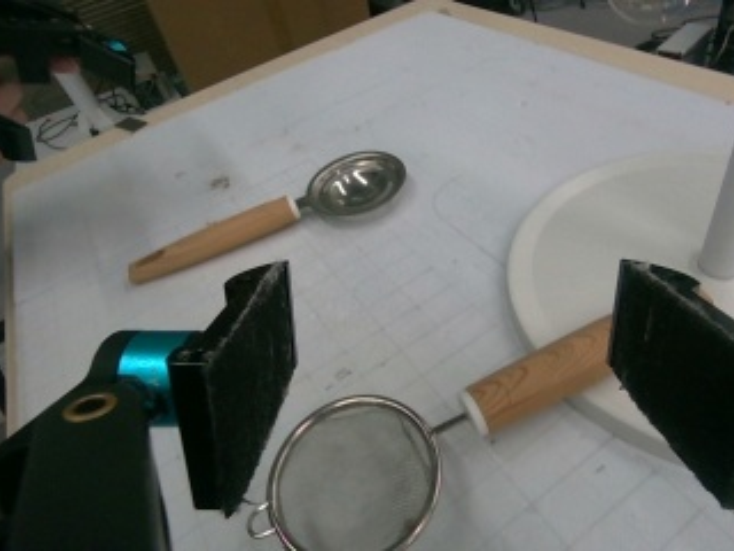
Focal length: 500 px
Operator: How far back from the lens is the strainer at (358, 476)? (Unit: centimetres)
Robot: Judging by eye, the strainer at (358, 476) is 21.9cm from the camera.
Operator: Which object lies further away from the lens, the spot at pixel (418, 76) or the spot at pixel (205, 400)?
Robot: Between the spot at pixel (418, 76) and the spot at pixel (205, 400), the one lying at greater depth is the spot at pixel (418, 76).
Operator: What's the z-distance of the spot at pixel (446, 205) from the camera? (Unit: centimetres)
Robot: From where the picture was taken, the spot at pixel (446, 205) is about 33.7cm away.
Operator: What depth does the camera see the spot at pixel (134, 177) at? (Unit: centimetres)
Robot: The estimated depth of the spot at pixel (134, 177) from the camera is 47.3cm.
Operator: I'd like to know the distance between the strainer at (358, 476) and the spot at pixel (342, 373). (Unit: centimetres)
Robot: Between the strainer at (358, 476) and the spot at pixel (342, 373), the distance is 5.6cm.
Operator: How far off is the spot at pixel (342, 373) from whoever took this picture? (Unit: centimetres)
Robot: Relative to the camera, the spot at pixel (342, 373) sits at a depth of 26.0cm.
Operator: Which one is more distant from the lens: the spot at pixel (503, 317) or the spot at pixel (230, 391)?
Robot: Between the spot at pixel (230, 391) and the spot at pixel (503, 317), the one that lies farther from the camera is the spot at pixel (503, 317).
